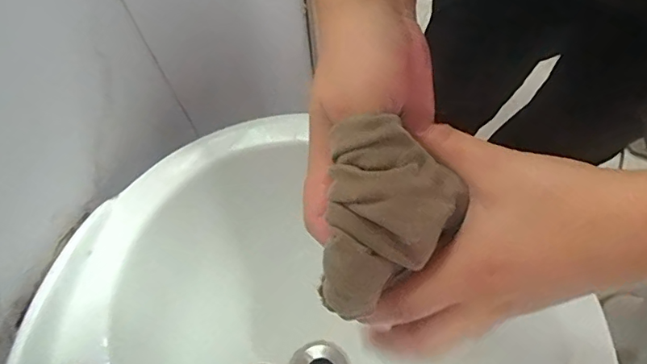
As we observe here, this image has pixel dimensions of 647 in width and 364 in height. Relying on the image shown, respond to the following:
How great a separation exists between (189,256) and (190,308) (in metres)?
0.052

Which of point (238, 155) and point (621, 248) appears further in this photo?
point (238, 155)

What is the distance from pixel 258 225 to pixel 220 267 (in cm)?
5.9

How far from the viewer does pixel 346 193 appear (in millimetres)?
240

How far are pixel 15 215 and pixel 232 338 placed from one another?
23.3 centimetres

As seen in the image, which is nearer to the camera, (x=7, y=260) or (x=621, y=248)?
(x=621, y=248)

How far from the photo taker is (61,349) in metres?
0.405

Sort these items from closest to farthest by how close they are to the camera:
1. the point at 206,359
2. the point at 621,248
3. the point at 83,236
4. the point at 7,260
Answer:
the point at 621,248 < the point at 7,260 < the point at 83,236 < the point at 206,359

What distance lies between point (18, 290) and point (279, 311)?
0.796ft

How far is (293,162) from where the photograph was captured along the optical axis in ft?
1.727

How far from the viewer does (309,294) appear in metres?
0.538

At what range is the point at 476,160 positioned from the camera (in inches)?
10.16

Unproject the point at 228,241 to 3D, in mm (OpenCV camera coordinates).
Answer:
(-98, 62, 504)

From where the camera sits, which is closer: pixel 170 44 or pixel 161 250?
pixel 161 250

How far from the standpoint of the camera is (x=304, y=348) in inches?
20.59

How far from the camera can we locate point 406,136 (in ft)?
0.819

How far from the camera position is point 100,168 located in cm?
46.8

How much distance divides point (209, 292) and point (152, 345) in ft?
0.232

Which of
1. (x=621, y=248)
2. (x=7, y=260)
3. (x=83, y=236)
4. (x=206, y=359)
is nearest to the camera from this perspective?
(x=621, y=248)

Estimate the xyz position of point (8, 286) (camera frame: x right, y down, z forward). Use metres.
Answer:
(-0.258, 0.086, 0.401)

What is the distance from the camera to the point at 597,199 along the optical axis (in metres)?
0.228

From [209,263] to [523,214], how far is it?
336 millimetres

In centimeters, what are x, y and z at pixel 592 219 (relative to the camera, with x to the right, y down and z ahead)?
(12.6, 1.8, 22.9)
